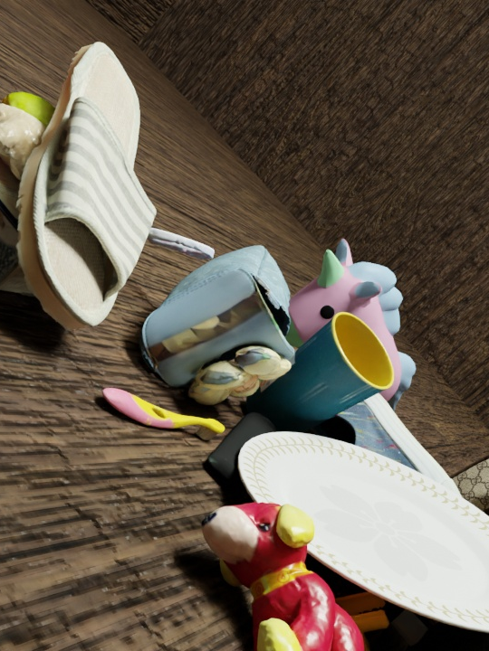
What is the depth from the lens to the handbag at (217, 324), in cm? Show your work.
Edge pixels: (141, 329), (290, 297)
Physical span across the line of sight ≈ 13.2 cm
Apparent span = sqrt((290 - 141)^2 + (329 - 297)^2) = 152 px
Focal length ≈ 830 px
Depth = focal length * physical span / apparent span = 830 * 13.2 / 152 = 72.1 cm
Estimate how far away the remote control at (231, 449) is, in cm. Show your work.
Edge pixels: (255, 412), (225, 503)
Physical span across the line of sight ≈ 7.7 cm
Apparent span = sqrt((255 - 225)^2 + (503 - 412)^2) = 96 px
Depth = focal length * physical span / apparent span = 830 * 7.7 / 96 = 66.6 cm
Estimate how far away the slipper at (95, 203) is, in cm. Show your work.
Edge pixels: (134, 86), (40, 305)
Physical span across the line of sight ≈ 17.1 cm
Apparent span = sqrt((134 - 40)^2 + (305 - 86)^2) = 238 px
Depth = focal length * physical span / apparent span = 830 * 17.1 / 238 = 59.6 cm
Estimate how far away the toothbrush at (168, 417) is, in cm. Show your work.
Edge pixels: (102, 394), (223, 433)
Physical span across the line of sight ≈ 9.0 cm
Apparent span = sqrt((223 - 102)^2 + (433 - 394)^2) = 127 px
Depth = focal length * physical span / apparent span = 830 * 9.0 / 127 = 58.8 cm
